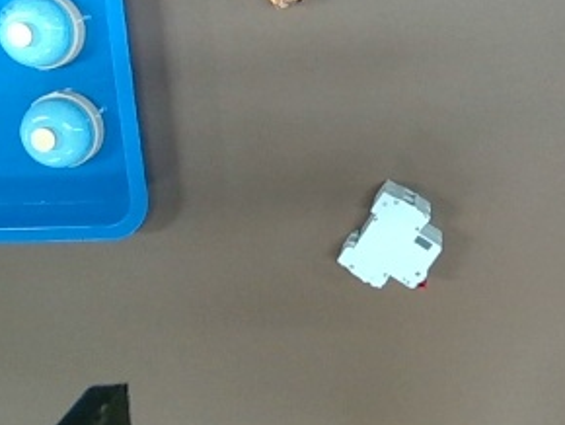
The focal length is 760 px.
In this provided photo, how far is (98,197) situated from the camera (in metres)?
0.695

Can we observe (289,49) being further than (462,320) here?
No

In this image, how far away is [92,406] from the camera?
150 mm

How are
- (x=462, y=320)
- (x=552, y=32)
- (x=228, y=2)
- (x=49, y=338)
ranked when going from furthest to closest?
(x=49, y=338)
(x=462, y=320)
(x=228, y=2)
(x=552, y=32)

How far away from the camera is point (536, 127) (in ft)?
1.934

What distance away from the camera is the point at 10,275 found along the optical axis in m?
0.744

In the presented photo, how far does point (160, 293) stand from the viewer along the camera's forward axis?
2.352ft

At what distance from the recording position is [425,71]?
1.951ft

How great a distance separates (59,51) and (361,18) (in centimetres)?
24.3

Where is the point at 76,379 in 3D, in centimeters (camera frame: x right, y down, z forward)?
(-18.8, 15.3, 76.7)

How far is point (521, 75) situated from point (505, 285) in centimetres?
18.5

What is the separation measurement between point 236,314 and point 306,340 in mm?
67

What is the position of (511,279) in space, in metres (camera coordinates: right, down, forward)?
(0.197, 0.059, 0.639)

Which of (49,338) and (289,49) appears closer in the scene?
(289,49)

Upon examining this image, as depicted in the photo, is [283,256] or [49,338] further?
[49,338]

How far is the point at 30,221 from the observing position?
69.2 cm

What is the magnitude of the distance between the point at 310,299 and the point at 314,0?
262 mm

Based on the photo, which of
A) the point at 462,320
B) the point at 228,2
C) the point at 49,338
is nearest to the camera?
the point at 228,2

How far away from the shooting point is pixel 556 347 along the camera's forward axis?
0.652 meters

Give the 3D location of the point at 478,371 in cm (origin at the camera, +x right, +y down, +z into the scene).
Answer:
(17.6, 14.2, 67.6)

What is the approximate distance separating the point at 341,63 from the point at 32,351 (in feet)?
1.329

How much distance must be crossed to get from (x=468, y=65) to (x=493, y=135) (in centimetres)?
6.2

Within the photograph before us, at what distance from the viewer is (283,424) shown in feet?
2.414
